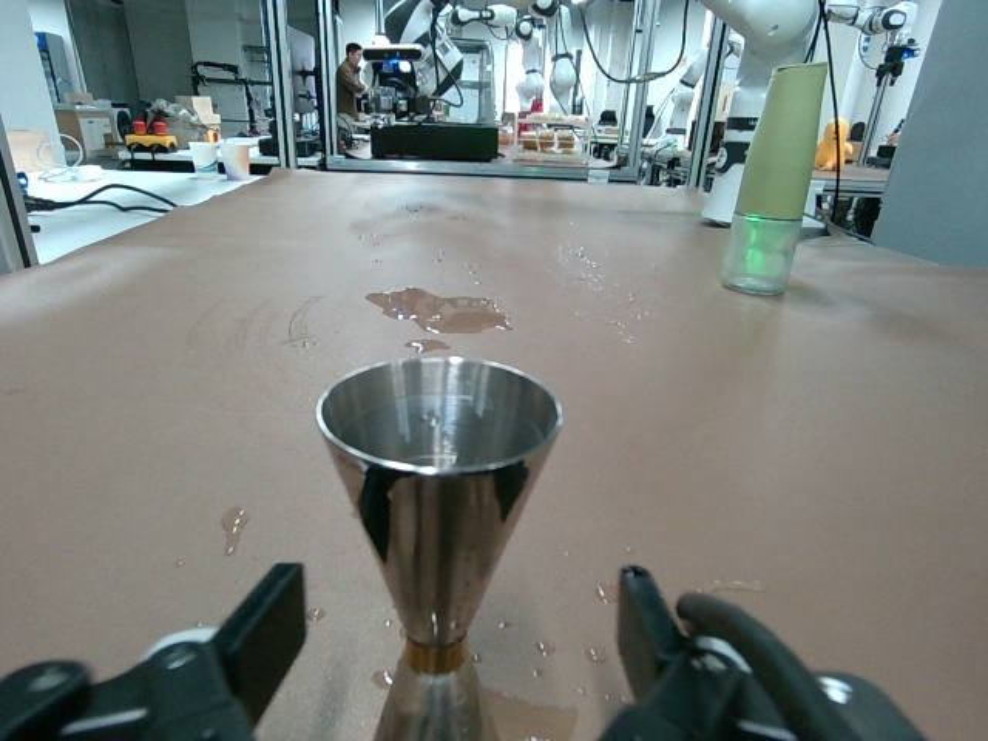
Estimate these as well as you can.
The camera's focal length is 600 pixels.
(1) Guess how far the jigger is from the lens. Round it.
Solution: 14 centimeters
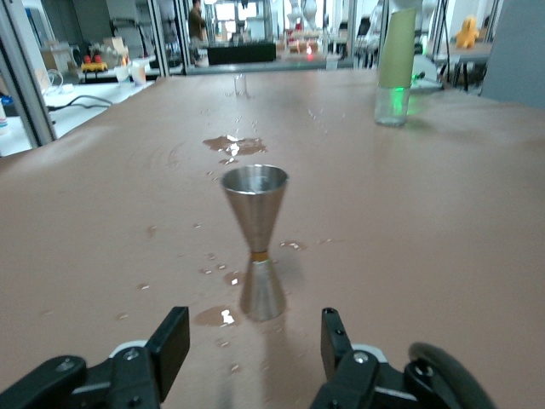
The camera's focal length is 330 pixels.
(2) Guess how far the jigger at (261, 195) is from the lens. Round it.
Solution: 22 centimeters
